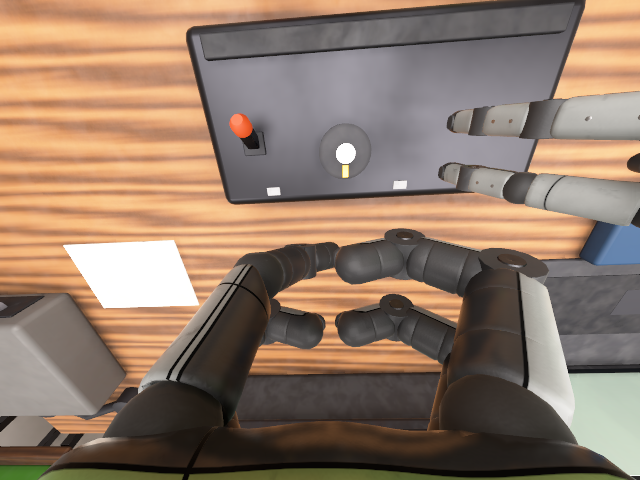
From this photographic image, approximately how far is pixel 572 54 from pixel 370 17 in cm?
38.8

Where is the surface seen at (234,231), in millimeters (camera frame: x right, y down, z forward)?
(-215, -21, 571)

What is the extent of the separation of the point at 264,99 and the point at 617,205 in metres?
0.392

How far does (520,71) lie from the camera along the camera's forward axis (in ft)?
1.089

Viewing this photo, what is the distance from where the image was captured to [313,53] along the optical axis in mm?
327

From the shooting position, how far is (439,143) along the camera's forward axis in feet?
1.240

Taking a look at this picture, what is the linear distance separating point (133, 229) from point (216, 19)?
0.495 metres

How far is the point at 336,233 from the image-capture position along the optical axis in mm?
568

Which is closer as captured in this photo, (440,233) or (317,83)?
(317,83)

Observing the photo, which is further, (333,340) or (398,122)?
(333,340)

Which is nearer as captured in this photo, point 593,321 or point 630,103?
point 630,103

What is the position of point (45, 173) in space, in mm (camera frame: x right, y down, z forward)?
(-622, -151, 513)

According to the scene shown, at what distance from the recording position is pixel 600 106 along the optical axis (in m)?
0.100

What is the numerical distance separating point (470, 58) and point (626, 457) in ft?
3.154

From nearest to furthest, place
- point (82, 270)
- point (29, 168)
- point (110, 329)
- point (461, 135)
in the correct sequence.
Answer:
point (461, 135)
point (29, 168)
point (82, 270)
point (110, 329)

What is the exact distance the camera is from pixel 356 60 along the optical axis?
1.082 feet

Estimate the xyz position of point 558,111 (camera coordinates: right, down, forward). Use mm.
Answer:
(116, -63, 110)

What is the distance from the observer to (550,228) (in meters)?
0.551

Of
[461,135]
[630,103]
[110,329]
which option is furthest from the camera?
[110,329]

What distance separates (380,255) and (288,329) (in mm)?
54

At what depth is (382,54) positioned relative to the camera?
1.070 feet

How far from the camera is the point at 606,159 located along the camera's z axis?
47.7 centimetres

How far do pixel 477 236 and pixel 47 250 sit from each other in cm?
112.4
